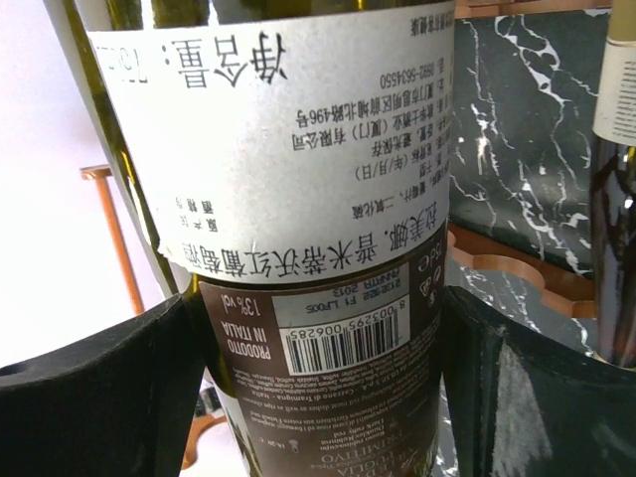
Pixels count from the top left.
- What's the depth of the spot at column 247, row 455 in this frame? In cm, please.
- 12.2 centimeters
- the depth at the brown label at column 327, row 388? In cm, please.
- 9.6 centimeters
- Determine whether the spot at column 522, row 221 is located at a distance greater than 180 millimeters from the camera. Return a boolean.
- true
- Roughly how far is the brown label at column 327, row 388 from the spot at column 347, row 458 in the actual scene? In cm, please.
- 2.6 centimeters
